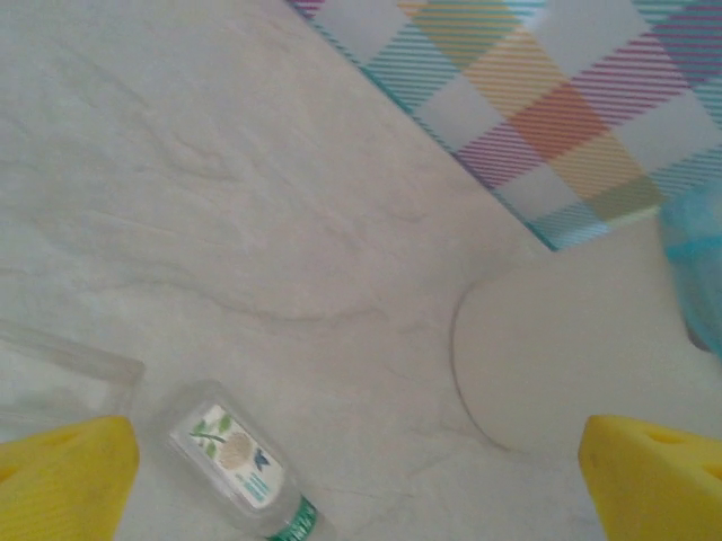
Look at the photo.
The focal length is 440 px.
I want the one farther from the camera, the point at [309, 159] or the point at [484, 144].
point at [484, 144]
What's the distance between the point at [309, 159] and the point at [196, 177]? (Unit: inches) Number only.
5.0
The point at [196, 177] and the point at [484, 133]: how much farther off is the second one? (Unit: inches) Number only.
8.1
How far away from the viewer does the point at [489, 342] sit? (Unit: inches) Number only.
18.7
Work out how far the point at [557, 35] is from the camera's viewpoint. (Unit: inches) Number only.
18.6
